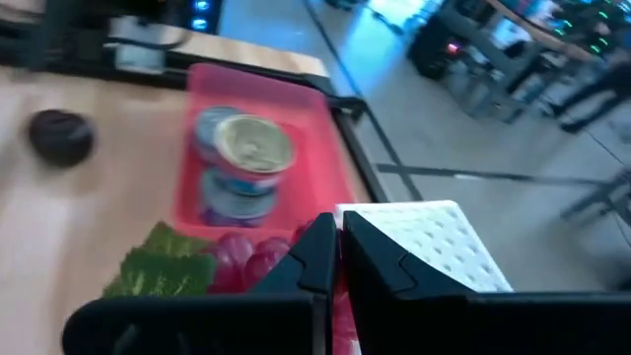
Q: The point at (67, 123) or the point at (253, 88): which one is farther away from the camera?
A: point at (253, 88)
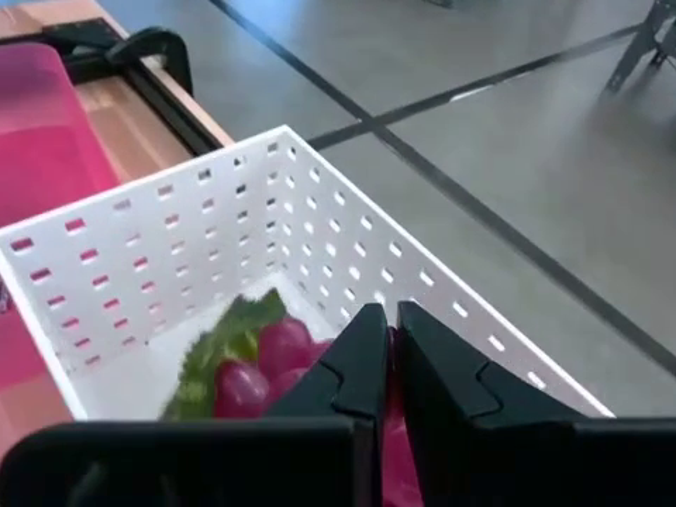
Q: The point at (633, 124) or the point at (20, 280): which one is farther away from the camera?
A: point at (633, 124)
